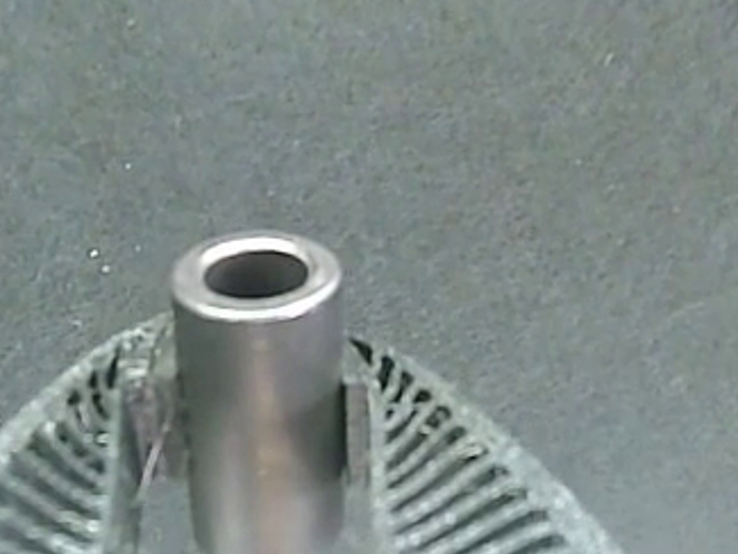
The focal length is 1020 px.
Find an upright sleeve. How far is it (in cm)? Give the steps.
Position in the image: (257, 425)
Edges: (173, 402), (346, 405)
Apparent span = sqrt((346 - 173)**2 + (405 - 402)**2) = 173 px
Physical span ~ 2.0 cm
Depth = focal length * physical span / apparent span = 1020 * 2.0 / 173 = 11.8 cm
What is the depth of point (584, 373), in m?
0.25
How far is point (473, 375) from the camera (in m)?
0.24
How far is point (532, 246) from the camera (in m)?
0.25
